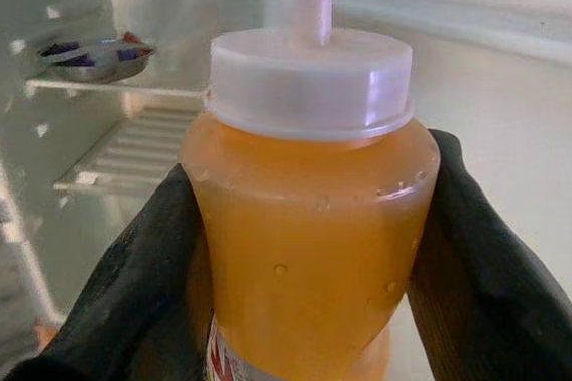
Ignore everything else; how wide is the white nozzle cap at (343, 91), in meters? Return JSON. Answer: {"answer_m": 0.014}
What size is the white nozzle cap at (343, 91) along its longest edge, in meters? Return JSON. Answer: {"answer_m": 0.032}
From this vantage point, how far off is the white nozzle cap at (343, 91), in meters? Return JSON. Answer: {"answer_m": 0.058}
